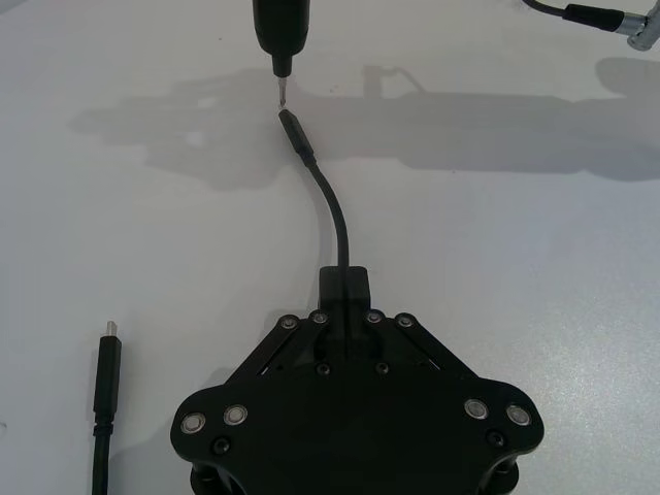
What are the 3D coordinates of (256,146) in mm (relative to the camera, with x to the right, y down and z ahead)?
(-44, -62, 246)

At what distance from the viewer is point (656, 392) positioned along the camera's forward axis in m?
0.17

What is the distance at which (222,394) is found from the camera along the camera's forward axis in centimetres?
10.6

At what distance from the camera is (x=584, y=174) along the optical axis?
8.94 inches

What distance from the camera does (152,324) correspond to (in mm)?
201

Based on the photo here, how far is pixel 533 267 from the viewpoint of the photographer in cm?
20.2

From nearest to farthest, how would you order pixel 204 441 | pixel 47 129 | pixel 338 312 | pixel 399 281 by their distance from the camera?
1. pixel 204 441
2. pixel 338 312
3. pixel 399 281
4. pixel 47 129

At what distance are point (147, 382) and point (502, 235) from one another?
18.9cm

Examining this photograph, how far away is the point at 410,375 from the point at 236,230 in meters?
0.14

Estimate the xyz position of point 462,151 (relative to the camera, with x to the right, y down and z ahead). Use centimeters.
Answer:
(7.8, -5.7, 23.7)

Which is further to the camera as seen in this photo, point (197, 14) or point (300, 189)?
point (197, 14)

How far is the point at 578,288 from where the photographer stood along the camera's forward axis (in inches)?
7.75

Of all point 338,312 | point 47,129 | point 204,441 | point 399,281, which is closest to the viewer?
point 204,441

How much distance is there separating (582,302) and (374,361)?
0.437 feet

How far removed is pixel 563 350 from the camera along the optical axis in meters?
0.18

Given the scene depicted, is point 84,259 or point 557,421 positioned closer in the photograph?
point 557,421

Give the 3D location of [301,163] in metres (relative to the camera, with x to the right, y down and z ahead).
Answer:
(-0.016, -0.050, 0.238)

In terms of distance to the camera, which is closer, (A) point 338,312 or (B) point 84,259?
(A) point 338,312

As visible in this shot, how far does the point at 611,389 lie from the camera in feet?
0.57

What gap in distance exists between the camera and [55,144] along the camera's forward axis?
254 mm

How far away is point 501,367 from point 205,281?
14.9cm

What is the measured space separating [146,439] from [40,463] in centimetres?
4.4

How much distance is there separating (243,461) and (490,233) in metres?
0.17
